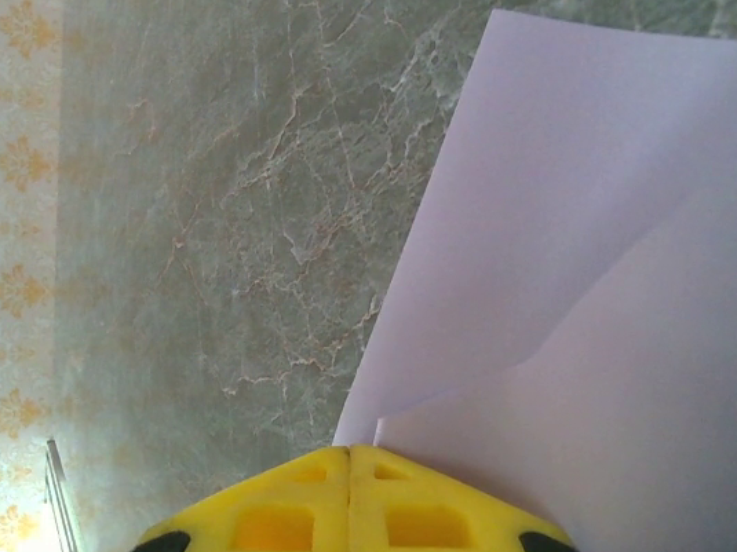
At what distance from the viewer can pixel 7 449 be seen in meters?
0.593

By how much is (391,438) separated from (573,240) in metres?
0.050

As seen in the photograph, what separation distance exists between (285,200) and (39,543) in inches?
27.59

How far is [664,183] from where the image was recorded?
0.202 feet

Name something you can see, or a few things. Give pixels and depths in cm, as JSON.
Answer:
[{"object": "partly folded lilac paper", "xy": [569, 291], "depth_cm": 7.2}]

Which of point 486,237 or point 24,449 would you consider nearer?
point 486,237

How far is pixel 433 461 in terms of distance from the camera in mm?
90

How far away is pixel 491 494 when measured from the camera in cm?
8.1

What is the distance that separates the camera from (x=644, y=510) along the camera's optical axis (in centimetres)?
6.4

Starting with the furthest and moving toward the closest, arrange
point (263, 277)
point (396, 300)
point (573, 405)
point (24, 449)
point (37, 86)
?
point (24, 449)
point (37, 86)
point (263, 277)
point (396, 300)
point (573, 405)

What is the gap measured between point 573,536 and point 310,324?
0.237ft

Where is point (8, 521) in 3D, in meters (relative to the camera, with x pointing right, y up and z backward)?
(-0.414, -0.282, -0.605)

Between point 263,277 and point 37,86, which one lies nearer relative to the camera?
point 263,277

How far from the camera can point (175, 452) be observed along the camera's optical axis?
212mm

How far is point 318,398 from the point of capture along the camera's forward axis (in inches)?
4.83

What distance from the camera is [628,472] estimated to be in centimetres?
6.5

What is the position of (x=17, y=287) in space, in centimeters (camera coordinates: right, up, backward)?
(-38.5, -1.2, -57.6)

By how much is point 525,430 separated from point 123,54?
0.313 meters
